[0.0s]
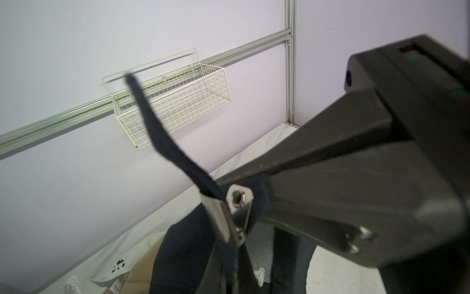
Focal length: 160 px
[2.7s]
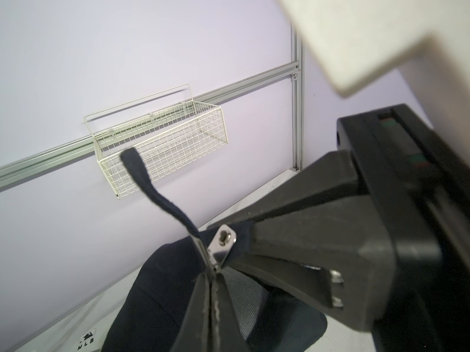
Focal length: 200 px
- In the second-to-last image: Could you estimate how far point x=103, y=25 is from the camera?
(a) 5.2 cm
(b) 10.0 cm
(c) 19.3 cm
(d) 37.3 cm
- d
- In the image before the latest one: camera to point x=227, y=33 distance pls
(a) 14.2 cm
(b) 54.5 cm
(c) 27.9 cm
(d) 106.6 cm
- b
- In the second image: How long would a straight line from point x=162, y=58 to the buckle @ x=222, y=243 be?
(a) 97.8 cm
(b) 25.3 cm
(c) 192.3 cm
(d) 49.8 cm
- d
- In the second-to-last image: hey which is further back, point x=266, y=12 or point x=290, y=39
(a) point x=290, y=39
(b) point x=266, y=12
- a
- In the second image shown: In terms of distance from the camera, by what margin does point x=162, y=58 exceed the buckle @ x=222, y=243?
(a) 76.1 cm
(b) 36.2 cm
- b
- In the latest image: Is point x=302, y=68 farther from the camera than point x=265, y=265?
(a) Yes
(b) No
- a
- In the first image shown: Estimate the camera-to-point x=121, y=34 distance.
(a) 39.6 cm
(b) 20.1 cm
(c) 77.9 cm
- a
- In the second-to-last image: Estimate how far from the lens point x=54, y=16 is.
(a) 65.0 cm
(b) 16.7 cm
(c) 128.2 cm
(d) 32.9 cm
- d
